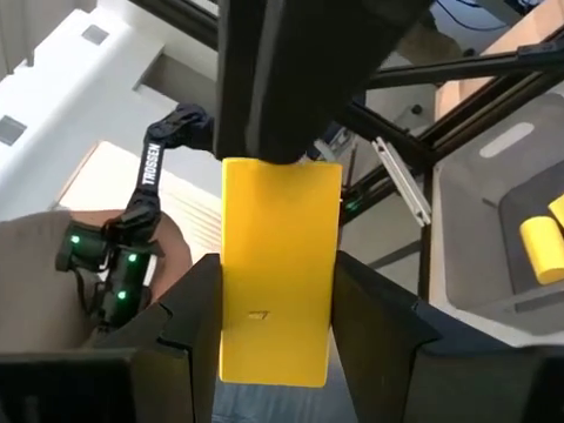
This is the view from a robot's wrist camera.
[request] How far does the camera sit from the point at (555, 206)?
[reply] 0.384 m
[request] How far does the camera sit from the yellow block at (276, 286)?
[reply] 0.102 m
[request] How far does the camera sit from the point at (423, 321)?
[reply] 0.069 m
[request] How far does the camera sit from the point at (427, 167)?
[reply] 0.640 m
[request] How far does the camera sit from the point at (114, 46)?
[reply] 3.290 m
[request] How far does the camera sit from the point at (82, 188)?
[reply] 2.938 m
